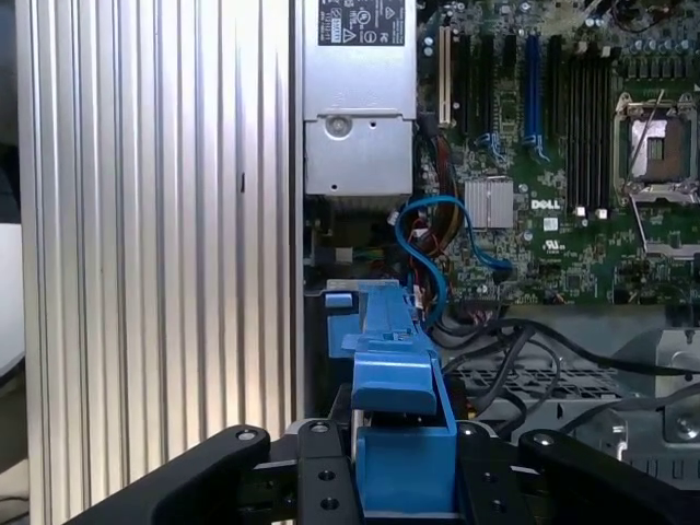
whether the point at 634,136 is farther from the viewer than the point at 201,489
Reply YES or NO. YES
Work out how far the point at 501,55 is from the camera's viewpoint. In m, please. Maybe 0.387 metres.
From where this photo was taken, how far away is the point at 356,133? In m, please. Around 0.251 metres.
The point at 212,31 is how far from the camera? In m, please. Maybe 0.407 metres.
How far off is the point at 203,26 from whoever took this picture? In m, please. Roughly 0.407 metres from the viewpoint.
